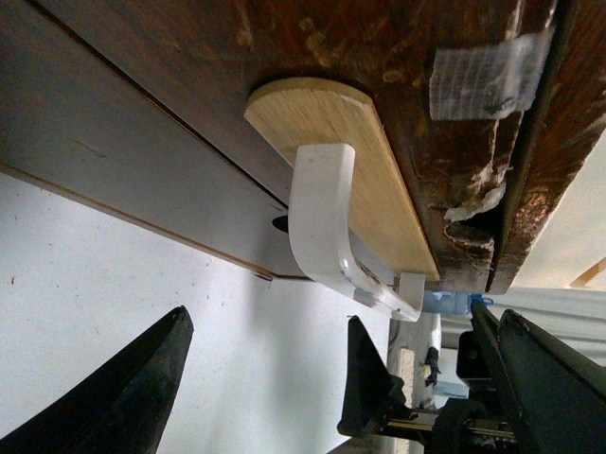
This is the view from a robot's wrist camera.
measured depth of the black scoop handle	not in the image
